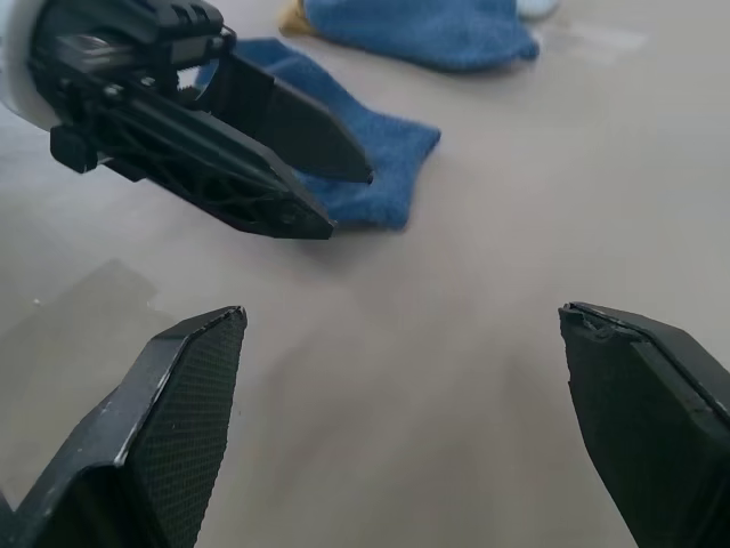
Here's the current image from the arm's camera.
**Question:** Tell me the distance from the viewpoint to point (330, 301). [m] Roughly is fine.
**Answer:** 0.17 metres.

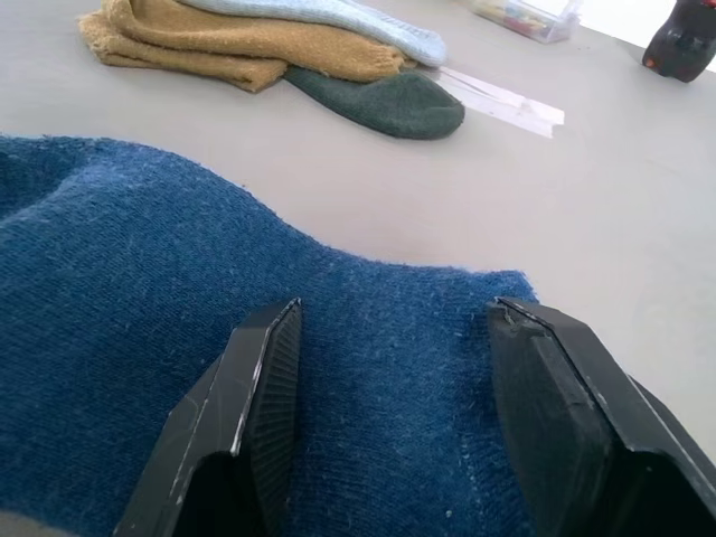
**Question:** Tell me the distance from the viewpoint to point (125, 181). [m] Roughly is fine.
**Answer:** 0.10 metres.

